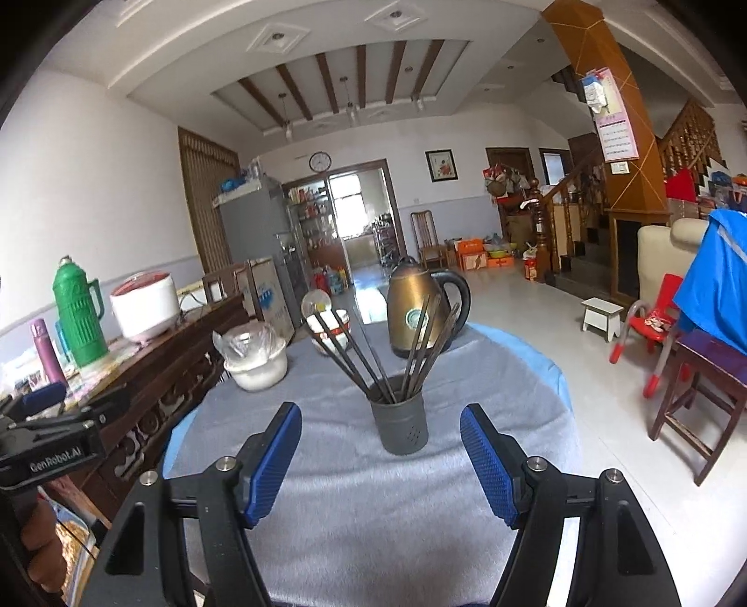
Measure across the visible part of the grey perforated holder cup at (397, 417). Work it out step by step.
True span ≈ 7.1 cm
Edges: (375, 421), (425, 414)
Span in the image = √((425 - 375)² + (421 - 414)²) = 50 px
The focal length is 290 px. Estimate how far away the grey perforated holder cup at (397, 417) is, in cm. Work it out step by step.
Distance from the camera = focal length · true span / span in the image = 290 · 7.1 / 50 = 41.2 cm
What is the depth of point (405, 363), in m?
0.67
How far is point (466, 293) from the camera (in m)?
0.67
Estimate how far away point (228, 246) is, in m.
2.84
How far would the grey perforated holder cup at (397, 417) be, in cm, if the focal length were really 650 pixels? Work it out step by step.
Distance from the camera = focal length · true span / span in the image = 650 · 7.1 / 50 = 92.3 cm
